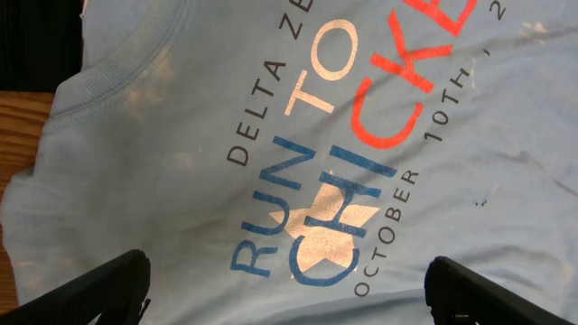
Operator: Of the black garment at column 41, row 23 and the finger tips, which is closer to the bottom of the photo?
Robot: The finger tips
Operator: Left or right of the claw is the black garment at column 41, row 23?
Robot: Left
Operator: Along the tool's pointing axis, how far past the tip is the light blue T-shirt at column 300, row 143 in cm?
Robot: ~12.2 centimetres
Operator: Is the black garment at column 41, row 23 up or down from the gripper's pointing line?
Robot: Up
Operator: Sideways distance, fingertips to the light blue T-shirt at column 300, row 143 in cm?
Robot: 0.8 centimetres to the right
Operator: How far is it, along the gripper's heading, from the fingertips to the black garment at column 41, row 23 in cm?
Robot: ~9.7 centimetres
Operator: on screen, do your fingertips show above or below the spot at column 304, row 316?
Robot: Above
